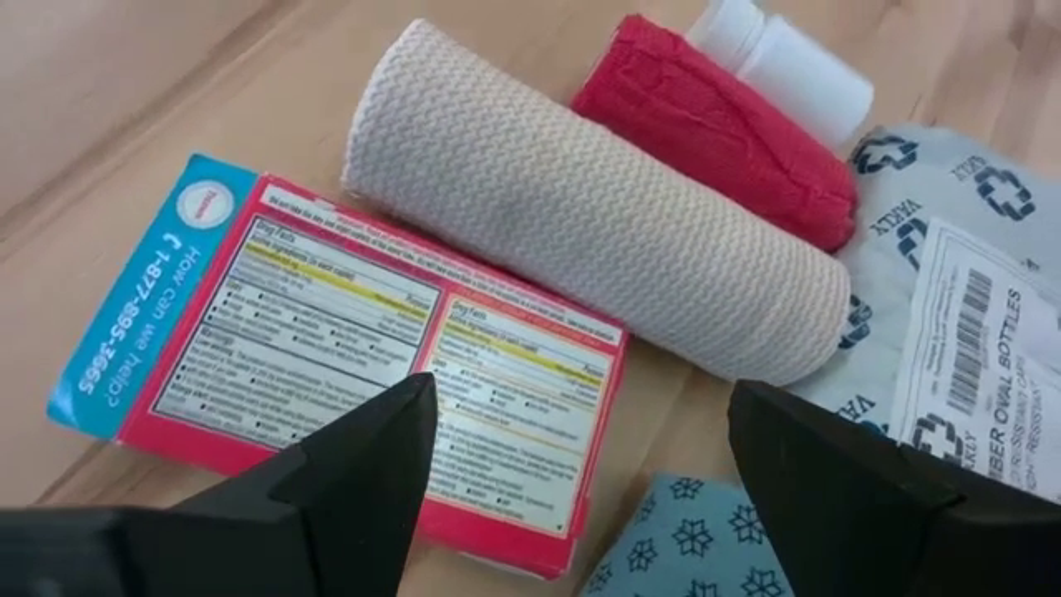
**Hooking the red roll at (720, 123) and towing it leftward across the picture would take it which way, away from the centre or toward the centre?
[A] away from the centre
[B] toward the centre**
[B]

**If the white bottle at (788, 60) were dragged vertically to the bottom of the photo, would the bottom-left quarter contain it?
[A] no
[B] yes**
[A]

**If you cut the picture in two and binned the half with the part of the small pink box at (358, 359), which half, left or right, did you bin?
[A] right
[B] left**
[B]

